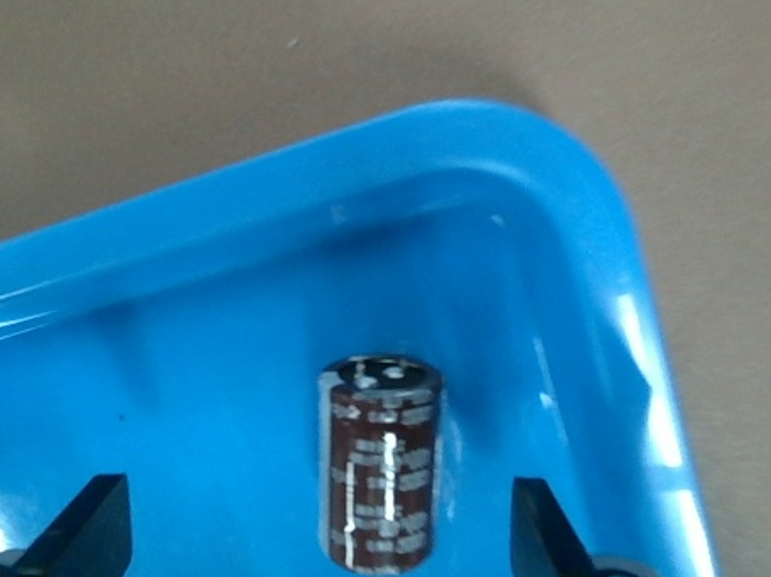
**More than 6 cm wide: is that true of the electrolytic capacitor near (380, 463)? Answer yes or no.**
no

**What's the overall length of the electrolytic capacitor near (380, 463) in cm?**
5.2 cm

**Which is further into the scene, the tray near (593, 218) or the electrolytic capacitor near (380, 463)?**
the electrolytic capacitor

